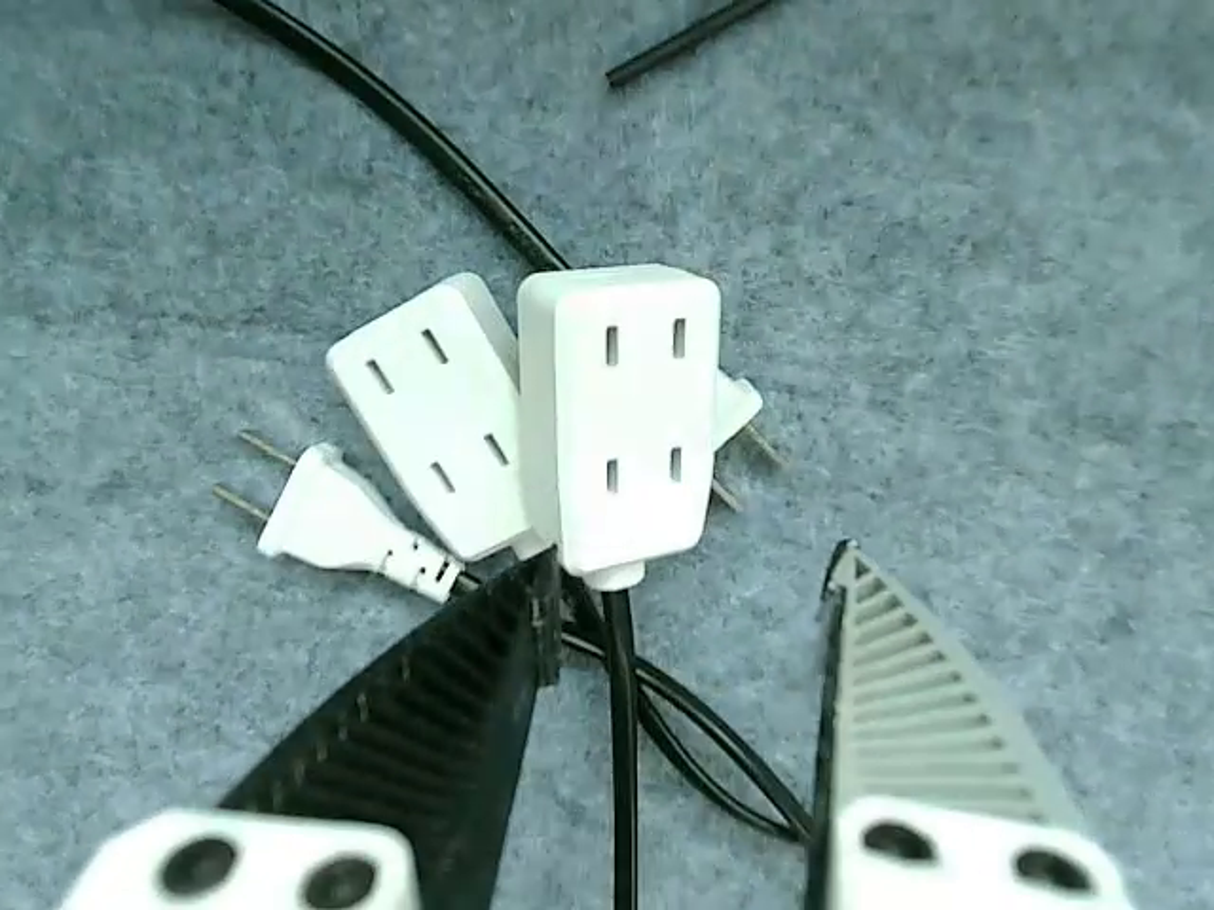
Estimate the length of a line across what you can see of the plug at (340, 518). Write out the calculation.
True span ≈ 2.0 cm
Edges: (327, 568), (353, 471)
Span in the image = √((353 − 327)² + (568 − 471)²) = 100 px
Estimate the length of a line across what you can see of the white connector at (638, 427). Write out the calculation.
True span ≈ 3.3 cm
Edges: (522, 427), (712, 427)
Span in the image = 712 − 522 = 190 px
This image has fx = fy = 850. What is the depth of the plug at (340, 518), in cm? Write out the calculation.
Depth = focal length × true span / span in the image = 850 × 2.0 / 100 = 17.0 cm
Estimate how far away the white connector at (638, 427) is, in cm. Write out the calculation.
Depth = focal length × true span / span in the image = 850 × 3.3 / 190 = 14.8 cm
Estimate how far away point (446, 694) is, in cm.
9.9
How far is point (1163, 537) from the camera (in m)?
0.174
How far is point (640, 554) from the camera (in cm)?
14.7
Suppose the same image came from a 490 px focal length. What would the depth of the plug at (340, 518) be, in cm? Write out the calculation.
Depth = focal length × true span / span in the image = 490 × 2.0 / 100 = 9.8 cm
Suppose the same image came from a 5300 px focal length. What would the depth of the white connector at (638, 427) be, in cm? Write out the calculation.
Depth = focal length × true span / span in the image = 5300 × 3.3 / 190 = 92.1 cm
